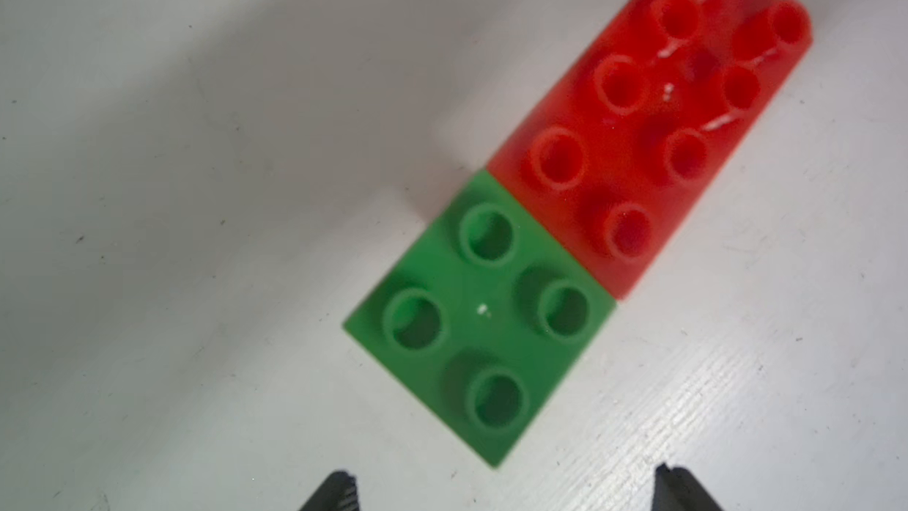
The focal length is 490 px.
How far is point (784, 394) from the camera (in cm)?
23.7
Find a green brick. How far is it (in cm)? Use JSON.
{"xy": [479, 319], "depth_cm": 7.6}
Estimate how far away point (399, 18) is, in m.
0.216
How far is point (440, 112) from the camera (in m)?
0.215
